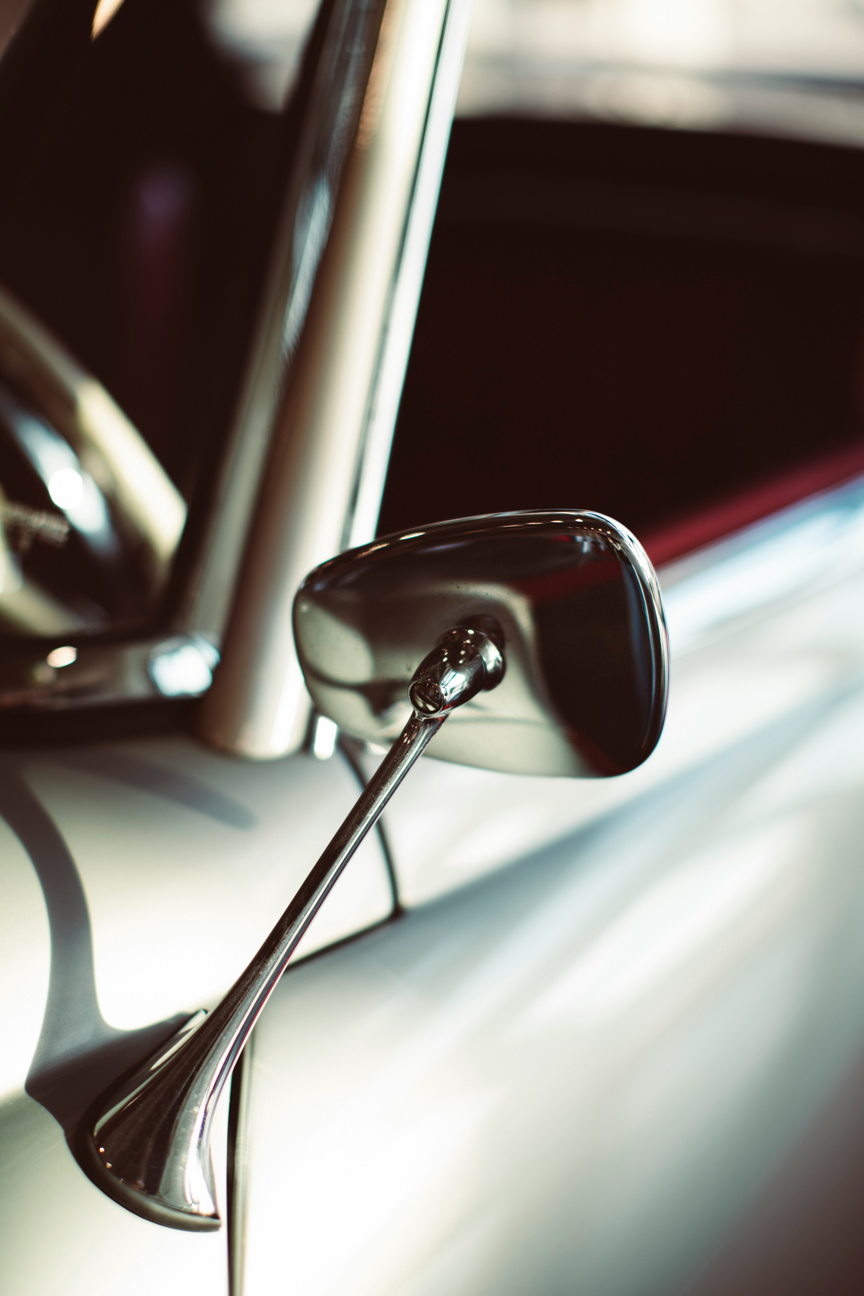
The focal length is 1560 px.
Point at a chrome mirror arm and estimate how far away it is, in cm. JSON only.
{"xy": [207, 1046], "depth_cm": 43.6}
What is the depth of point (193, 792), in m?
0.54
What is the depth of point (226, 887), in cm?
50.1
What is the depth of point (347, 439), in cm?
57.5
